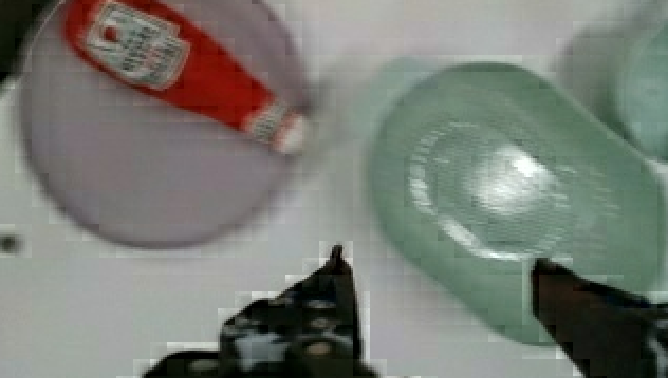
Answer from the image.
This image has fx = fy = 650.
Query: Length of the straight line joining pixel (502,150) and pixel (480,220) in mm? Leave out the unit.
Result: 62
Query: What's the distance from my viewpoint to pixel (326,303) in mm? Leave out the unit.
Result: 131
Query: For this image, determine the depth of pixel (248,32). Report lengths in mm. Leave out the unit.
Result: 552
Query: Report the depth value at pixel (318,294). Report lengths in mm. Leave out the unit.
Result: 136
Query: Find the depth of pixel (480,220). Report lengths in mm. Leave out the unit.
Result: 560
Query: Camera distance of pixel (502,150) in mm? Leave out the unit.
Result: 555
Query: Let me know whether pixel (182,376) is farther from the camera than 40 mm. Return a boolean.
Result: true
